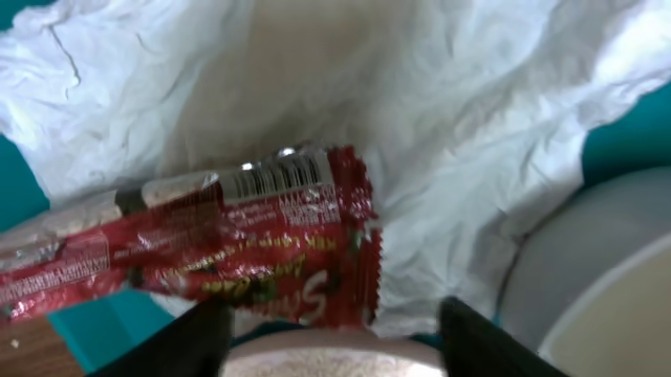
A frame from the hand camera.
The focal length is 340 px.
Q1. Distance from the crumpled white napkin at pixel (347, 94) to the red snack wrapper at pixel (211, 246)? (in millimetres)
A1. 62

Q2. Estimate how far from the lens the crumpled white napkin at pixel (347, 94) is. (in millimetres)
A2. 109

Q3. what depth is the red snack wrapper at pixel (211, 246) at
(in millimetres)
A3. 94

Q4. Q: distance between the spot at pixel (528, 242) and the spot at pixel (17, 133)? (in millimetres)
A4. 186

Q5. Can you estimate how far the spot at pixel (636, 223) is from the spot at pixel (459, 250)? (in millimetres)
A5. 54

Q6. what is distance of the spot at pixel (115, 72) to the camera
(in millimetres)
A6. 113

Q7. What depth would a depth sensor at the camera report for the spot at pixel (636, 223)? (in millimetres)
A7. 89

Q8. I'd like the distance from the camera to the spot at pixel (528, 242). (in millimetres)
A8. 119

